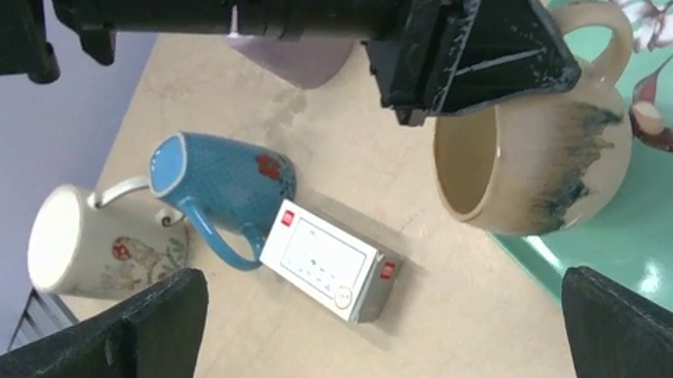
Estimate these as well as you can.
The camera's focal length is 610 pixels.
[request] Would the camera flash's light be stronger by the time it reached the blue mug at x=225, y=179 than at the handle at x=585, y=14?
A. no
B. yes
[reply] A
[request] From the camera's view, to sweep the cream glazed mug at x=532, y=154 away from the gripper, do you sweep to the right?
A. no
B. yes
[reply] B
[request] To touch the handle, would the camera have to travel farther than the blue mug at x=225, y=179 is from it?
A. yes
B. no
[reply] B
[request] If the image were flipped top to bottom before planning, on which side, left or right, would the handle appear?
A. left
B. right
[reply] B
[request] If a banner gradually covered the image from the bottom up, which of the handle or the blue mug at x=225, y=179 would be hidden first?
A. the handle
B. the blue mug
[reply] B
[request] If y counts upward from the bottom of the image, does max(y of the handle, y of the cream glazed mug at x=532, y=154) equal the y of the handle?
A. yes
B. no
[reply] A
